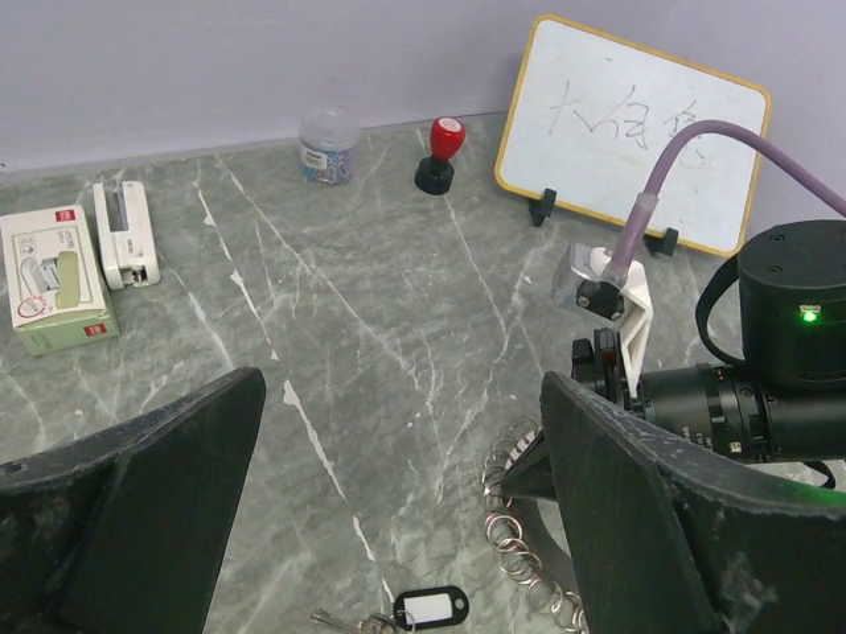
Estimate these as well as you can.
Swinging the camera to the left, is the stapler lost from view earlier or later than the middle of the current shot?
later

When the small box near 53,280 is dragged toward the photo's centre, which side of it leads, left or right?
right

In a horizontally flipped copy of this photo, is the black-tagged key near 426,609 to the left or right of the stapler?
left

